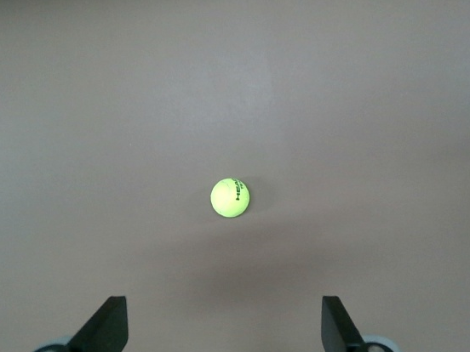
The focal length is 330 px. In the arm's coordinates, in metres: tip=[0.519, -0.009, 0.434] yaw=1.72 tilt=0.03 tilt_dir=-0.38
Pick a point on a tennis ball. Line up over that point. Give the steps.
Tennis ball: at (229, 194)
Spot straight below the gripper: (243, 187)
Error right in the image ~ -0.024 m
Error up in the image ~ -0.009 m
Image right, in the arm's axes = (cos(yaw), sin(yaw)) = (cos(1.72), sin(1.72)) = (-0.149, 0.989)
Image up, in the arm's axes = (-sin(yaw), cos(yaw)) = (-0.989, -0.149)
Move = error right * image right + error up * image up = -0.024 * (-0.149, 0.989) + (-0.009) * (-0.989, -0.149) = (0.012, -0.022) m
Goal = tip + move = (0.519, -0.009) + (0.012, -0.022) = (0.531, -0.031) m
Distance to move = sqrt(0.012**2 + (-0.022)**2) = 0.025 m
Already lined up (within 0.02 m)? 0.025 >= 0.02, so no
